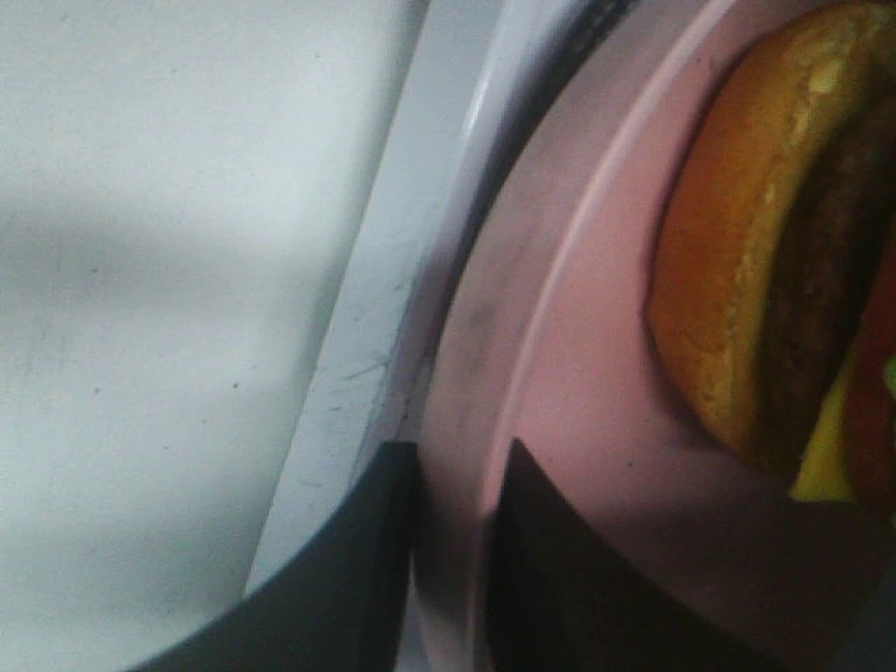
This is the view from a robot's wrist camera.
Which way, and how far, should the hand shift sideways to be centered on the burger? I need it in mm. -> right: 64
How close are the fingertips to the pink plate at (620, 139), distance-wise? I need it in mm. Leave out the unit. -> 65
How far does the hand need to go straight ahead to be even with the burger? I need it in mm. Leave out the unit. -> 26
